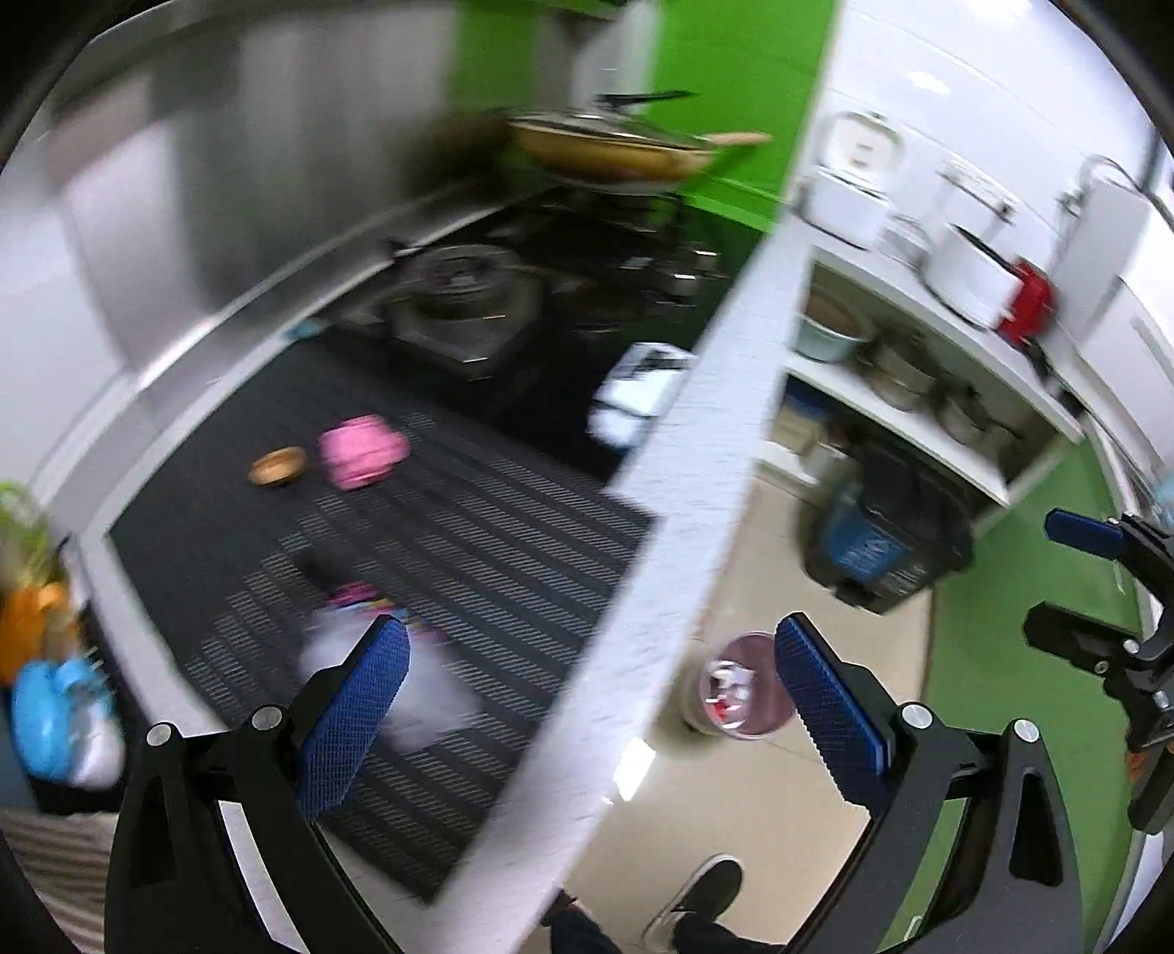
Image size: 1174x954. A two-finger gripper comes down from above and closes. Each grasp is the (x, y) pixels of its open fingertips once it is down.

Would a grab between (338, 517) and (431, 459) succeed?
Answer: No

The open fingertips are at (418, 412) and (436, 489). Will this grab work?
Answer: No

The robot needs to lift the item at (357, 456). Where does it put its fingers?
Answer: [[325, 492], [414, 437]]

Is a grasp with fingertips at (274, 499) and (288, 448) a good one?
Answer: Yes

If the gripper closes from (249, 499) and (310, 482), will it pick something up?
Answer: No

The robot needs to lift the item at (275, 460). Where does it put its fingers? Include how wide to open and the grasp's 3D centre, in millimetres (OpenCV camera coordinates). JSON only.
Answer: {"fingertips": [[255, 463], [312, 482]], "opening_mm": 70, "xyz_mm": [-246, -20, 300]}

